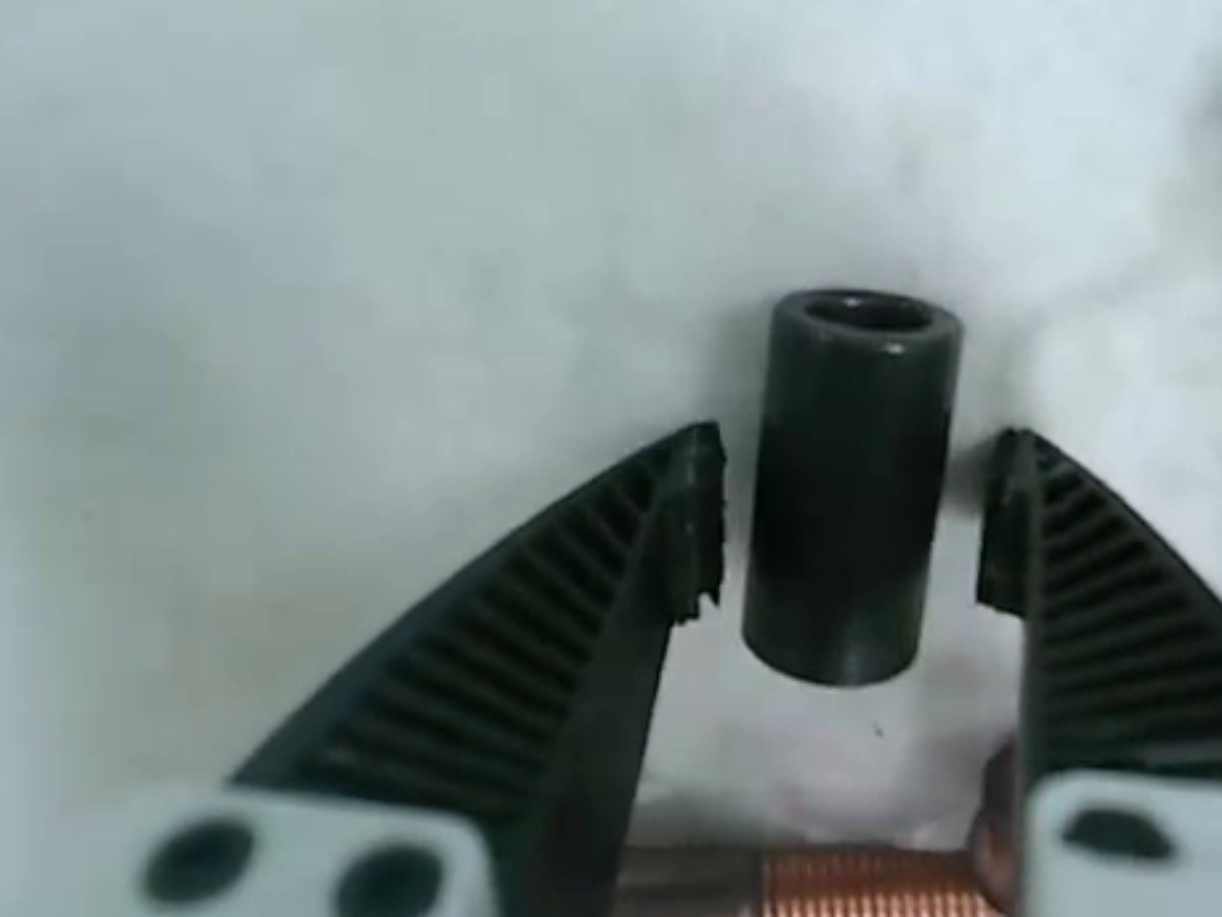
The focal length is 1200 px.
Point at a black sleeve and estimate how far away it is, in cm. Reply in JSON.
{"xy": [851, 540], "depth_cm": 12.4}
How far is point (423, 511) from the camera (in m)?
0.14
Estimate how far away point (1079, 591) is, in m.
0.10
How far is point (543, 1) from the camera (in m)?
0.12
